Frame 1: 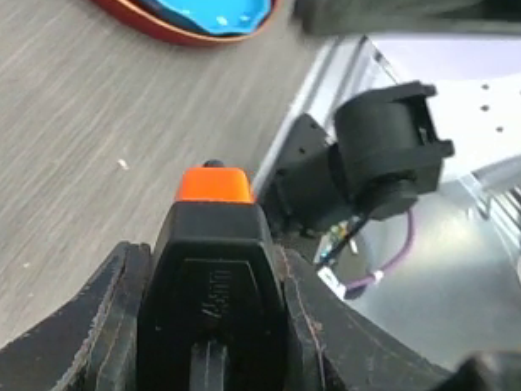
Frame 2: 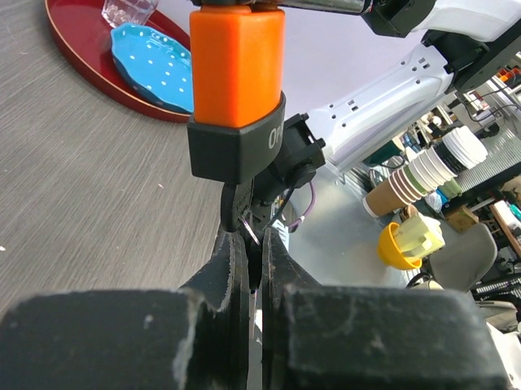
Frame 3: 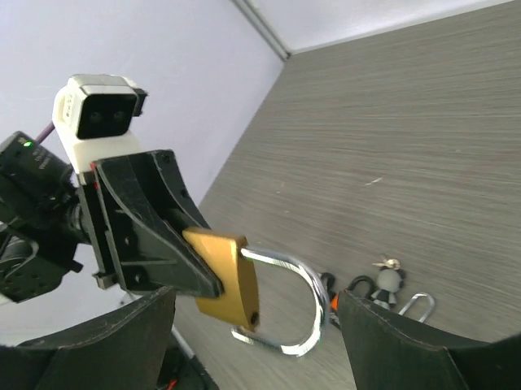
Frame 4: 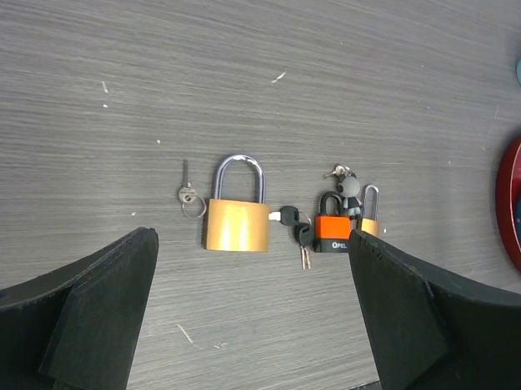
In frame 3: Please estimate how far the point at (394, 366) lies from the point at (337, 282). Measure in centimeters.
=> 32.6 cm
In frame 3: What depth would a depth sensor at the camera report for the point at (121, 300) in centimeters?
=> 75.0 cm
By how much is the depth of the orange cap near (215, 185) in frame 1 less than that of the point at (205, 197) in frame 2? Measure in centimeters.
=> 34.4 cm
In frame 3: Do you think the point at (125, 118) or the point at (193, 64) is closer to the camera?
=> the point at (125, 118)
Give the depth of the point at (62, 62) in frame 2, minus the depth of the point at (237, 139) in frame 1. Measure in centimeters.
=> -14.1 cm
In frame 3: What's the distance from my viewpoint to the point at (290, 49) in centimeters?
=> 80.7 cm
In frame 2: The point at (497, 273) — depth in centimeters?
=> 312.9 cm
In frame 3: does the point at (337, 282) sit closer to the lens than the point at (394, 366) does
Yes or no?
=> no
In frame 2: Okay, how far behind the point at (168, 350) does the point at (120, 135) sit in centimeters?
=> 39.4 cm
